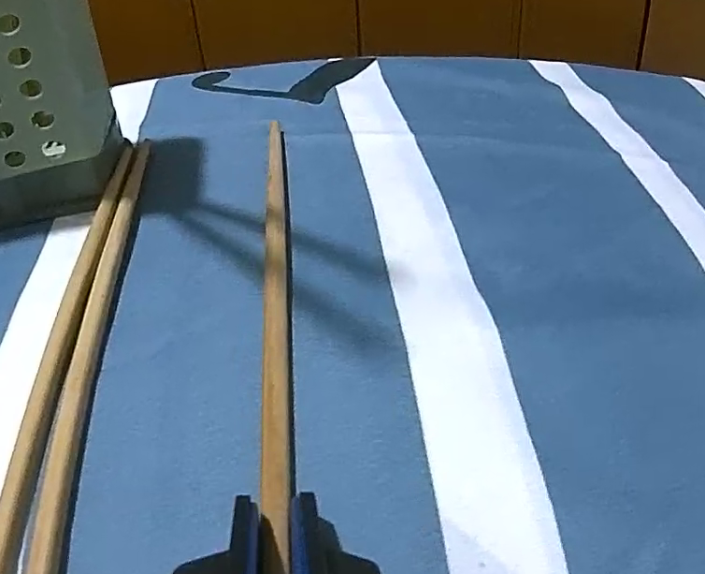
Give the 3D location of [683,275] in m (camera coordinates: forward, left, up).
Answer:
(0.198, -0.130, 0.009)

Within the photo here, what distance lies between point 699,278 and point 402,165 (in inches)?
5.22

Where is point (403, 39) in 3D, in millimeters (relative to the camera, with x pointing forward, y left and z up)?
(1350, -142, 621)

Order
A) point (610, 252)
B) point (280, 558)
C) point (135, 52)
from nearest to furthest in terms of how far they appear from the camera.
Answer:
point (280, 558) → point (610, 252) → point (135, 52)

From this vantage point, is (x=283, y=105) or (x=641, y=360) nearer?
(x=641, y=360)

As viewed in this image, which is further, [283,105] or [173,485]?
[283,105]

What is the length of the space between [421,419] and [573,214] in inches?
4.80

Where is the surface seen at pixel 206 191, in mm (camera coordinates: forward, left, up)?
(232, 60, 41)

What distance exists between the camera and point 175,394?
15.5 cm

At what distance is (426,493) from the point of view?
13.3 cm

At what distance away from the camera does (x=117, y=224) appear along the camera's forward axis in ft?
0.679

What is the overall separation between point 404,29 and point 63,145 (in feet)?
4.230

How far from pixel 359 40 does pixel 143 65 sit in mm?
530

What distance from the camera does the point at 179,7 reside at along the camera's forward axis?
1.205m

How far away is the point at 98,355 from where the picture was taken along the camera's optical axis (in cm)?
16.5

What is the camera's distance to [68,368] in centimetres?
15.7

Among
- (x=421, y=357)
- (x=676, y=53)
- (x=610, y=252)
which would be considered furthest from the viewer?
(x=676, y=53)

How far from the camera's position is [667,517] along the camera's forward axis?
0.413 feet

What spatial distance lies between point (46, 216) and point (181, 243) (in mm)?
72

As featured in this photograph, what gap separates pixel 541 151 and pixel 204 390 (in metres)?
0.193

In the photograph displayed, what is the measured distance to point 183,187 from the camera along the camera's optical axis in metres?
0.234

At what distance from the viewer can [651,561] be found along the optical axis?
0.385ft

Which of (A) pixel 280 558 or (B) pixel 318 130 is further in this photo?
(B) pixel 318 130
